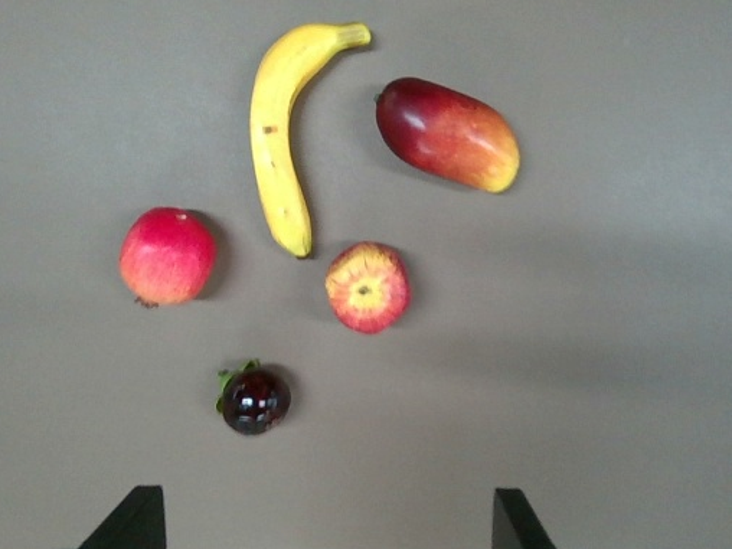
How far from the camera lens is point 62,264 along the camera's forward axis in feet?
1.664

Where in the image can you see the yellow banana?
(283, 134)

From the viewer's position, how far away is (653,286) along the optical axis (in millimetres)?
482

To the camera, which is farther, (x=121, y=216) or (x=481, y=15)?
(x=121, y=216)

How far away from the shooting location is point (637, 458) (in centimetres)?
50.7

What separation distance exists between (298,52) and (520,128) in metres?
0.189

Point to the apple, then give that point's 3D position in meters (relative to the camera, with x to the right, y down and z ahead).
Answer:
(366, 284), at (0.000, 0.008, 0.435)

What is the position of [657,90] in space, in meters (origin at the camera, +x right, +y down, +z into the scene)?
(0.236, -0.149, 0.458)

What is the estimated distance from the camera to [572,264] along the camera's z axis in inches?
19.04

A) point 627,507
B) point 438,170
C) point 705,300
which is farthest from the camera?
point 627,507

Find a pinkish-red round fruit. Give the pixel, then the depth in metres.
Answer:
[169,254], 0.435 metres

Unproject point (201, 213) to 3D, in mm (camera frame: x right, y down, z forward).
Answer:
(-145, -53, 494)

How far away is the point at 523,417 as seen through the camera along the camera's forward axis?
50.7cm

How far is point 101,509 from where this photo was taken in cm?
54.5

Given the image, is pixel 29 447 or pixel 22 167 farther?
pixel 29 447

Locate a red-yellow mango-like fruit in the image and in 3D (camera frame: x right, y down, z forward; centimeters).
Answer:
(450, 131), at (6.2, -10.5, 41.9)

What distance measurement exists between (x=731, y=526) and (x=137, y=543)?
58.0 cm

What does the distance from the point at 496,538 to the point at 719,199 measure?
1.435 ft

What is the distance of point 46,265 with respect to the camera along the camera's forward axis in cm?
50.8

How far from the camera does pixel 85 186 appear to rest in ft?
1.623

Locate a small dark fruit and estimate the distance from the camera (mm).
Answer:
(255,398), 469 mm

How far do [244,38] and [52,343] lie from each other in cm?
32.9
